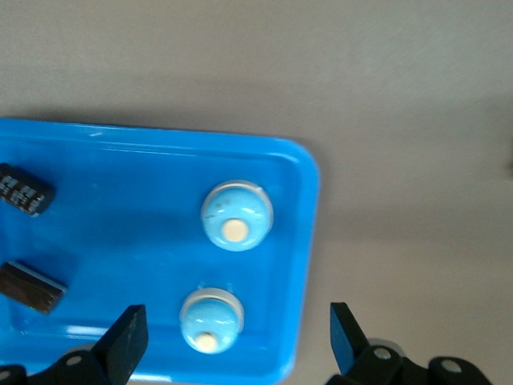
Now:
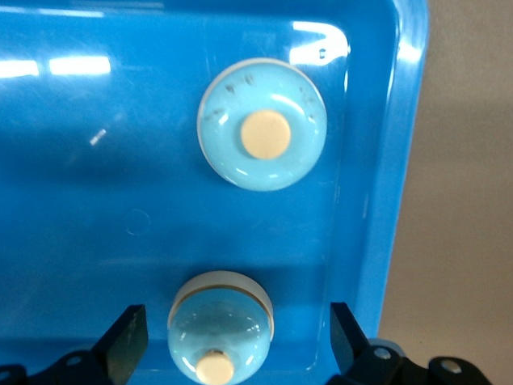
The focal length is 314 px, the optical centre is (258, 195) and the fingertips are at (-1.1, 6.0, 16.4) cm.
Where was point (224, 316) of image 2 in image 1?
[211, 314]
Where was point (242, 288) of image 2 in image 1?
[223, 298]
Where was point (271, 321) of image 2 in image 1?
[239, 318]
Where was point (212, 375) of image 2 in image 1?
[204, 347]
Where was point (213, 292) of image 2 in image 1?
[206, 300]
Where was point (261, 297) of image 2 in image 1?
[234, 303]
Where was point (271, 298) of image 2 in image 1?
[241, 304]
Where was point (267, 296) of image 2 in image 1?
[239, 302]
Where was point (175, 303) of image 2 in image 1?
[184, 305]
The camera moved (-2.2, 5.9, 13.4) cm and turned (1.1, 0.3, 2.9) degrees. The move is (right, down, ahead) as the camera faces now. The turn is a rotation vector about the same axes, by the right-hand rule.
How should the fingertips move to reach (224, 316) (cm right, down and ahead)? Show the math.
Match in image 1: (211, 314)
Lens distortion: small
With the camera's turn undone = (211, 314) rotated by (-1.1, -0.3, -2.9) degrees = (215, 323)
Shift in x = 215 − 224 = -9 px, too small to triangulate
Depth ≈ 16.4 cm
Right of the camera = (x − centre x) × depth / focal length = (224 − 258) × 16.4 / 314 = -1.8 cm
Down from the camera = (y − centre y) × depth / focal length = (316 − 195) × 16.4 / 314 = 6.3 cm
From the fingertips = (right, down, depth) − fingertips = (-1.8, 6.3, 16.4) − (-1.1, 6.0, 16.4) = (-0.7, 0.3, 0.0) cm
Between the fingers? yes
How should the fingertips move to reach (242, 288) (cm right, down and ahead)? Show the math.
Match in image 1: (223, 298)
Lens distortion: small, but the point shifts too little to triangulate reliably
Depth ≈ 17.9 cm
Right of the camera = (x − centre x) × depth / focal length = (242 − 258) × 17.9 / 314 = -0.9 cm
Down from the camera = (y − centre y) × depth / focal length = (288 − 195) × 17.9 / 314 = 5.3 cm
From the fingertips = (right, down, depth) − fingertips = (-0.9, 5.3, 17.9) − (-1.1, 6.0, 16.4) = (0.2, -0.7, 1.5) cm
Between the fingers? no
